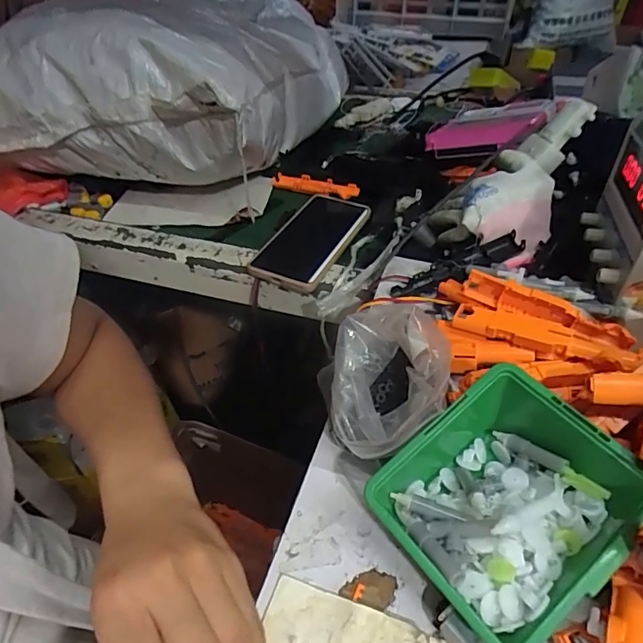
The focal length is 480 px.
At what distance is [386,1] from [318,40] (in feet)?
1.784

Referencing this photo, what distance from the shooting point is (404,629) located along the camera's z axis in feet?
0.866

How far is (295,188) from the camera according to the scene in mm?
649

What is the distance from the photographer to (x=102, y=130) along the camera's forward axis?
53.1 cm

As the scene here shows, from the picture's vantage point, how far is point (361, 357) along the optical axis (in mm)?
324

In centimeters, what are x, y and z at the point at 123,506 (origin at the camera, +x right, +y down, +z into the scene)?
(-10.7, 10.0, 26.0)

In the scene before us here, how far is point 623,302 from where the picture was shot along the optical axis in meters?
0.351

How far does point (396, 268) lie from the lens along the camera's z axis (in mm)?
477

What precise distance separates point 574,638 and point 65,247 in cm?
36.4

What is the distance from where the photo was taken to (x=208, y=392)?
112.0cm

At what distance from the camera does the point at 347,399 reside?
0.317 m

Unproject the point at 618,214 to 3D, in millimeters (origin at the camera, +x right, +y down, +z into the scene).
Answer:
(262, -95, 426)

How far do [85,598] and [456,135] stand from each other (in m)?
0.572

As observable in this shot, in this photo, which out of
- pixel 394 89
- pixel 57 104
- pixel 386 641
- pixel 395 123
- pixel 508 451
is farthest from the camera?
pixel 394 89

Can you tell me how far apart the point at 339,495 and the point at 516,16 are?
2.498 m

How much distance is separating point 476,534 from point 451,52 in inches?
41.68

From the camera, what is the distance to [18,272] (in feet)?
0.917

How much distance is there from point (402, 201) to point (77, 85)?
15.15 inches

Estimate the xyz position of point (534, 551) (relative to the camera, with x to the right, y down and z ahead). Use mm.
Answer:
(115, 124, 260)

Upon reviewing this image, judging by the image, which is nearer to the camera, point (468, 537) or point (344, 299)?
point (468, 537)

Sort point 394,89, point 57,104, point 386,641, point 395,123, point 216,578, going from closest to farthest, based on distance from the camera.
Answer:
point 216,578 → point 386,641 → point 57,104 → point 395,123 → point 394,89

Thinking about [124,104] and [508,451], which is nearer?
[508,451]

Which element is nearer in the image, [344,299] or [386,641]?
[386,641]
